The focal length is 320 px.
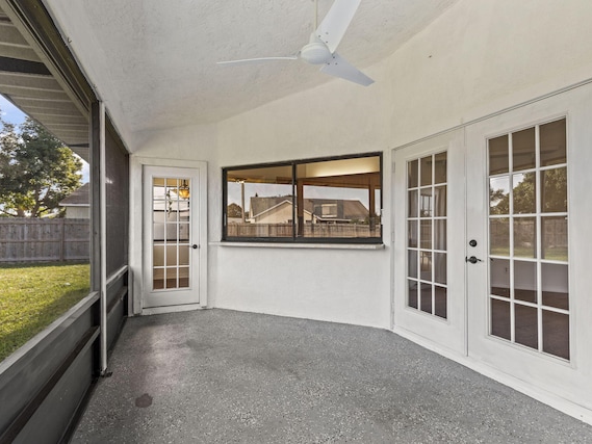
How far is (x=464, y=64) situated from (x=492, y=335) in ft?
7.42

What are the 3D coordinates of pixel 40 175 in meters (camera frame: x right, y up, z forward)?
(-1.21, 0.22, 1.51)

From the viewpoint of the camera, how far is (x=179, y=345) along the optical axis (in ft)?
10.3

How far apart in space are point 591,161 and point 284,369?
2.58m

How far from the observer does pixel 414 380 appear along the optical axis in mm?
2443

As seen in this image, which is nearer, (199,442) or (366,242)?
(199,442)

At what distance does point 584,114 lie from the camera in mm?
1997

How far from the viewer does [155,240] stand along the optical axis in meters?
4.35

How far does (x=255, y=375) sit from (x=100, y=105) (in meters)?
2.45

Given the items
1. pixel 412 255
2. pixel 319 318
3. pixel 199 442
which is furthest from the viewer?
pixel 319 318

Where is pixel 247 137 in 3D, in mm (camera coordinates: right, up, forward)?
(-675, 1162, 4386)

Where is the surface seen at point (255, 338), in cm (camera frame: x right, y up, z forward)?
(-43, -122, 333)

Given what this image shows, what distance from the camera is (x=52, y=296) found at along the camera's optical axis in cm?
170

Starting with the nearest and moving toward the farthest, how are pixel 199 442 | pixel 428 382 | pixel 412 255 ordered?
pixel 199 442, pixel 428 382, pixel 412 255

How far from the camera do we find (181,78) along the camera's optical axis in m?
3.08

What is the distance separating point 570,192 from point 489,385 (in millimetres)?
1483

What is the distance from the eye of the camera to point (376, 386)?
2.35 meters

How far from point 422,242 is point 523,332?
1141 mm

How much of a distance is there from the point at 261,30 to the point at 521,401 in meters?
3.36

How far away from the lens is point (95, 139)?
2.46 metres

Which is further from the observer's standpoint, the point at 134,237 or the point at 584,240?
the point at 134,237

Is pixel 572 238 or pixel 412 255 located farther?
pixel 412 255

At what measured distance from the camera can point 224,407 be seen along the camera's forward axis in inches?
82.4
